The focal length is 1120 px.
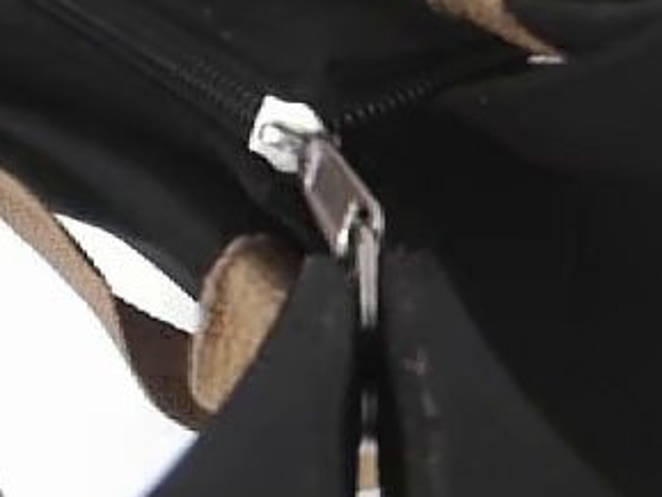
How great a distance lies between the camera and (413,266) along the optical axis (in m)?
0.115

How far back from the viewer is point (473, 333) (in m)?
0.101

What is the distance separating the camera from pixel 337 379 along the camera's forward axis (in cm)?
9.4

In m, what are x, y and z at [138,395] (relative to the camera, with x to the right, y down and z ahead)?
(-0.067, 0.050, 0.405)

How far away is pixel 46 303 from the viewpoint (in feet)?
1.437

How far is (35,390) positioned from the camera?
433 mm

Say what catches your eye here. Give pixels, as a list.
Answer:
- zipper (328,193)

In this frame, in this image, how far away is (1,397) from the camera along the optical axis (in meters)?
0.442

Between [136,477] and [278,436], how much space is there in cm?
32.6

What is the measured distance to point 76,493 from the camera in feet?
1.355

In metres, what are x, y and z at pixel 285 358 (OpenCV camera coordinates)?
(-0.004, 0.009, 0.097)

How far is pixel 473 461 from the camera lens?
82 mm
